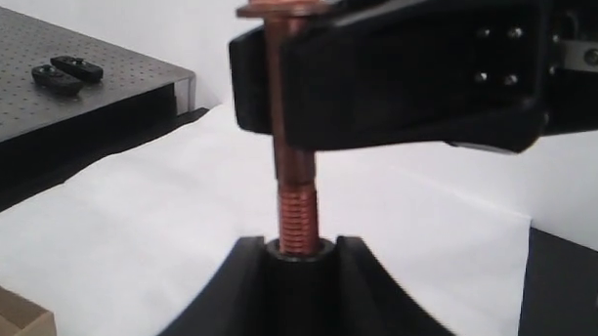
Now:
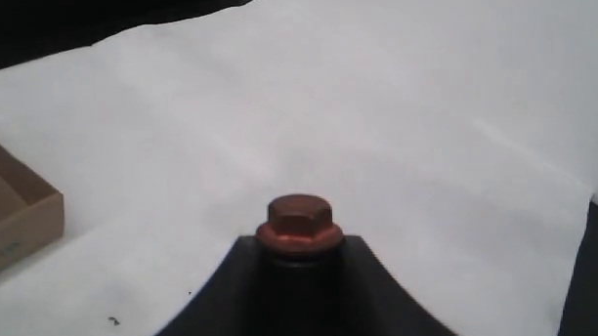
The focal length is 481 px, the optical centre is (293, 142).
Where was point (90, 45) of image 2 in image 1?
[63, 182]
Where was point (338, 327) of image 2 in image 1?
on the gripper
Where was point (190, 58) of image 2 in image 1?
[153, 175]
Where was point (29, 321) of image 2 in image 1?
out of view
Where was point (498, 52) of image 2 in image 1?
hidden
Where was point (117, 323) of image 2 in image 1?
out of view
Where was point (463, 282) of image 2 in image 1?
hidden
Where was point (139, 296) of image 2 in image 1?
out of view
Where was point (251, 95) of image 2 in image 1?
[213, 195]
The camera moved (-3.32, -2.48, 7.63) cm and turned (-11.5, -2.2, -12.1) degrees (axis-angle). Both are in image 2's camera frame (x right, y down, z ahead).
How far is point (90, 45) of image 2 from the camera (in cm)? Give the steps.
Same point in image 1: (63, 182)
Lens distortion: small
Without the rotation = (63, 182) rotated by (11.5, 2.2, 12.1) degrees = (89, 39)
Shift in y = 39 - 45 = -6 px, too small to triangulate
Estimated depth ≈ 58.9 cm
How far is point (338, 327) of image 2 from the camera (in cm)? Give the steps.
Same point in image 1: it moves with the camera, so can't triangulate
Estimated depth ≈ 10.9 cm
